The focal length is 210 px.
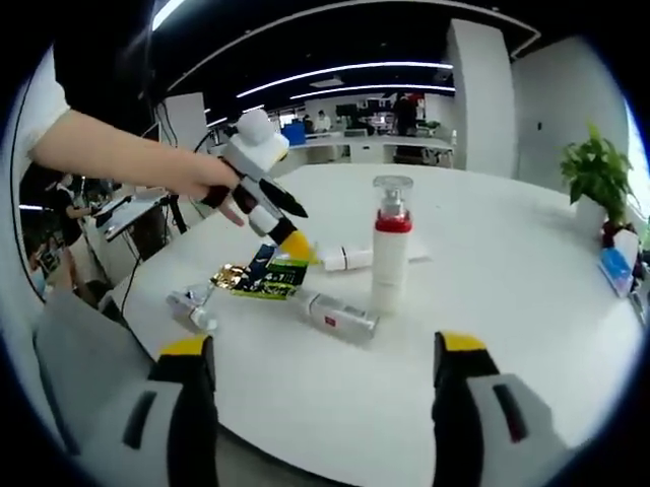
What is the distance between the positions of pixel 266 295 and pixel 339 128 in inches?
206.84

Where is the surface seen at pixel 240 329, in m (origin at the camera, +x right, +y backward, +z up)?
(-0.112, -0.257, -0.118)

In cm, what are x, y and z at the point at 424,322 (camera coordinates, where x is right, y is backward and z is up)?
(12.6, -23.1, -9.9)

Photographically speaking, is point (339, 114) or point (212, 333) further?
point (339, 114)

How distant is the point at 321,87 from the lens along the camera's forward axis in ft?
14.54

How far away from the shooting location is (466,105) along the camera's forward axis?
5.335 feet

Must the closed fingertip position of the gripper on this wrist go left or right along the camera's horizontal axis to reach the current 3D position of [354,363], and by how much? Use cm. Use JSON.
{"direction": "right", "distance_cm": 2.3}

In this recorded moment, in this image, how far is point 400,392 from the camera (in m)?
0.16

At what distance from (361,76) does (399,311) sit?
5813 millimetres

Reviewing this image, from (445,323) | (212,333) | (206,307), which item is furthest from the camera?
(206,307)

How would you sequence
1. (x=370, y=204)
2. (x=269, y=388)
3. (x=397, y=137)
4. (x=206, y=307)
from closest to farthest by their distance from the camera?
(x=269, y=388), (x=206, y=307), (x=370, y=204), (x=397, y=137)

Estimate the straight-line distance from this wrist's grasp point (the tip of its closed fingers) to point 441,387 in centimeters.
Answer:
7.4

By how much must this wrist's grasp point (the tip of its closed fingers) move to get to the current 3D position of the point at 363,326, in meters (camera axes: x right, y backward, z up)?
(0.033, -0.090, -0.036)

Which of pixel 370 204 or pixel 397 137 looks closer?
pixel 370 204

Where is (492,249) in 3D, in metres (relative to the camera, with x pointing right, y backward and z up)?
(0.337, -0.326, -0.013)

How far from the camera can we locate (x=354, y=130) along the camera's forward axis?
3114 millimetres

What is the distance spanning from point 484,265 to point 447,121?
565.3cm

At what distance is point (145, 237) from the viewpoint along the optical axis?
152.3 cm

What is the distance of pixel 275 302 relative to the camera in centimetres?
29.7

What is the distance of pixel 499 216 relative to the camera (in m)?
0.43

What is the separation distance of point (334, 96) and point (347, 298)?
568.5 cm

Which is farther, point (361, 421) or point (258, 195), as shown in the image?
point (258, 195)

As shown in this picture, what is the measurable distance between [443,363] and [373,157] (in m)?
2.42

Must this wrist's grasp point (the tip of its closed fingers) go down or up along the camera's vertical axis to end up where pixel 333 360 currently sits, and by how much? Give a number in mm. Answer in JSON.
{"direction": "down", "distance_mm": 74}

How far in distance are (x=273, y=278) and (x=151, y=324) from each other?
244 millimetres

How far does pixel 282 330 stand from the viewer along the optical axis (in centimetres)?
25.2

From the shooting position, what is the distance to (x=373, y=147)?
7.085 ft
